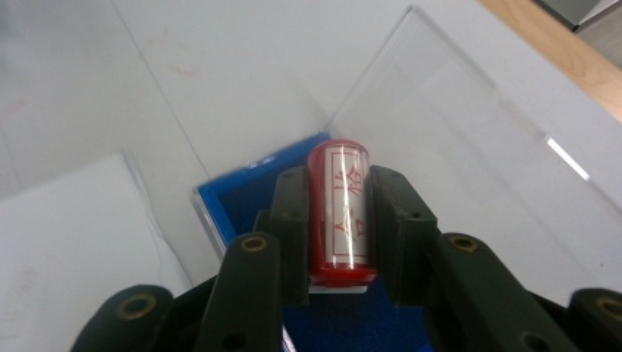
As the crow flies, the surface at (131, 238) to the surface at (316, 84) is 156 millimetres.
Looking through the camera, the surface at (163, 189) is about 185 millimetres away.
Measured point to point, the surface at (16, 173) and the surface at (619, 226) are 375 millimetres apart.
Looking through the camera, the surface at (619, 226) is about 211 millimetres away.
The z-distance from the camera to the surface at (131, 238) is 168 millimetres.
